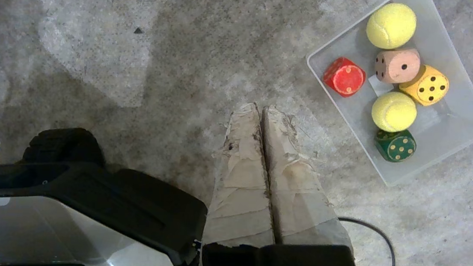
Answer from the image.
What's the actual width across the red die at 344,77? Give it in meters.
approx. 0.059 meters
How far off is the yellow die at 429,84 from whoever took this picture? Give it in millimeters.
approx. 420 millimeters
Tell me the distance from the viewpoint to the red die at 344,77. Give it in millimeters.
approx. 419 millimeters
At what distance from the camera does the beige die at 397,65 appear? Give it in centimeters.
approx. 41.1 centimeters
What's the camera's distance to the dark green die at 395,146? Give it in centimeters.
approx. 45.9 centimeters
